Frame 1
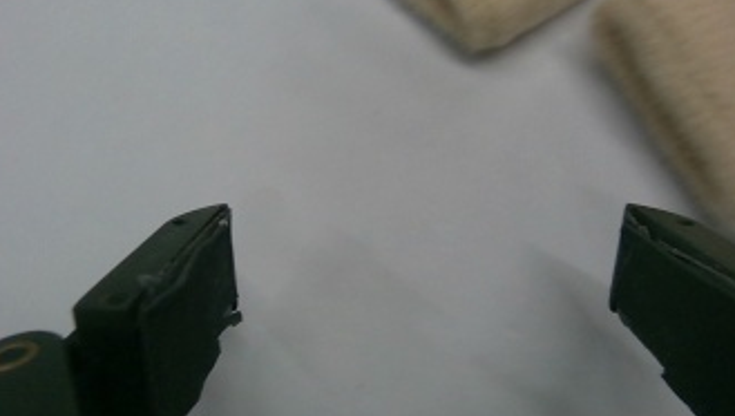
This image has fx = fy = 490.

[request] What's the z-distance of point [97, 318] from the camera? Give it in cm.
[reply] About 6 cm.
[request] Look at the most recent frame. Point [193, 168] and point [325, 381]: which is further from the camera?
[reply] Point [193, 168] is farther.
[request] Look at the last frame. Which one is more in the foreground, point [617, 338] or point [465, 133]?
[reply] Point [617, 338] sits closer.
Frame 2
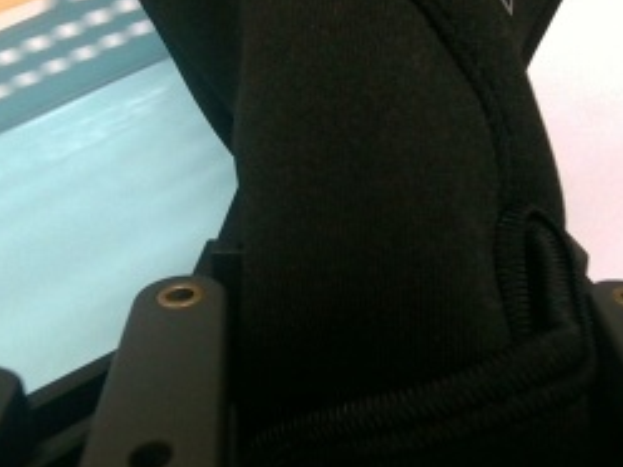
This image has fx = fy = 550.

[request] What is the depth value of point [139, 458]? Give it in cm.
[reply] Point [139, 458] sits about 5 cm away.
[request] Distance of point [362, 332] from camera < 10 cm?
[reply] yes
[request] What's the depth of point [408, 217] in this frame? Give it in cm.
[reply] It's about 7 cm away.
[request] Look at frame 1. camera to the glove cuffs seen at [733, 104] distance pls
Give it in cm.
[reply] About 11 cm.
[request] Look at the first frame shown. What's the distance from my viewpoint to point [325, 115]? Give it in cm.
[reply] Roughly 14 cm from the viewpoint.
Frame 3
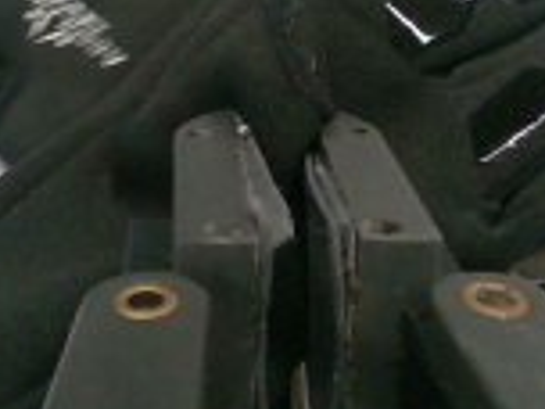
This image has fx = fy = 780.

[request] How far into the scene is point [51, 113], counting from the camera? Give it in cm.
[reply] Looks like 20 cm.
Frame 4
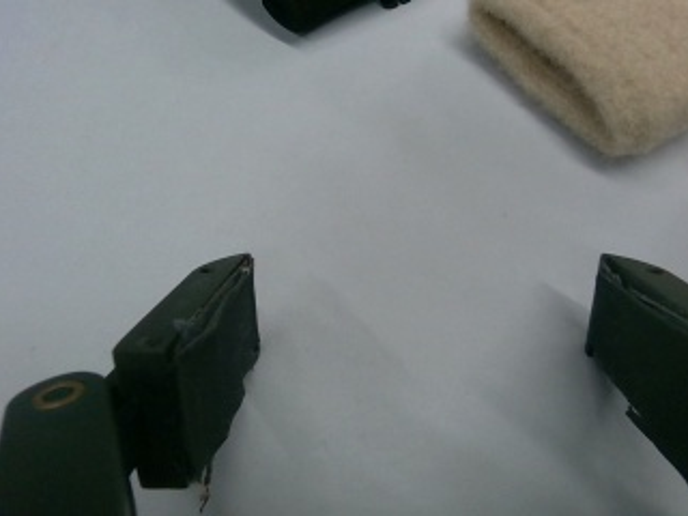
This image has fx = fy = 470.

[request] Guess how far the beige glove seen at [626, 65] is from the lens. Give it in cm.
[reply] Approximately 12 cm.
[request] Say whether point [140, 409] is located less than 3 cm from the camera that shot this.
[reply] no
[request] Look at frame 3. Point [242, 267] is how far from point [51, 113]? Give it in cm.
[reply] Estimated: 14 cm.
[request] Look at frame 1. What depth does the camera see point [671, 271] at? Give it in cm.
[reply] Maybe 8 cm.
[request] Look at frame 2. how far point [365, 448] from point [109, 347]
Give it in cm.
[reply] Just about 19 cm.
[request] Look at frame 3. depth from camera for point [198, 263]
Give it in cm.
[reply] The camera is 7 cm from point [198, 263].
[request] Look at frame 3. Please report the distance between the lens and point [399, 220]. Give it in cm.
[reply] About 8 cm.
